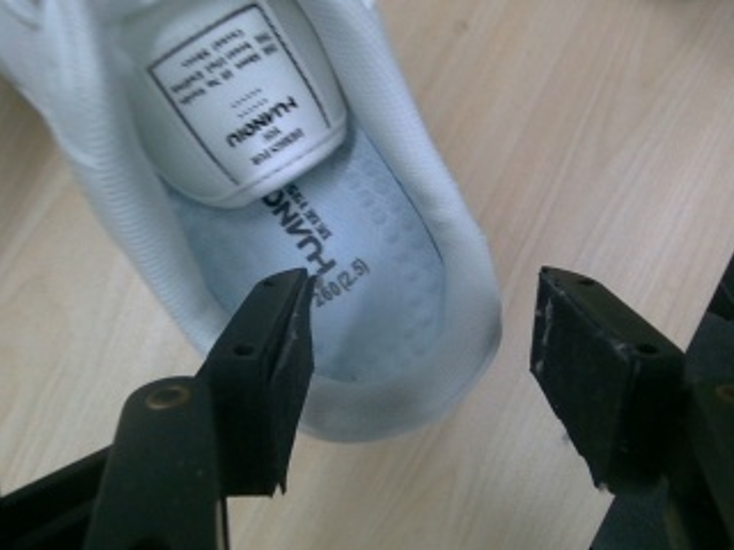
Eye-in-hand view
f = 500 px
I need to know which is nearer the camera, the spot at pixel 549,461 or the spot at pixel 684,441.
the spot at pixel 684,441

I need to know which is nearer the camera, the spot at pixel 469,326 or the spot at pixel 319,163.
the spot at pixel 469,326

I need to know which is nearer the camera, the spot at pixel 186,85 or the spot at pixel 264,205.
the spot at pixel 186,85

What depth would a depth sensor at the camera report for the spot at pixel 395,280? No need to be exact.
about 6 inches

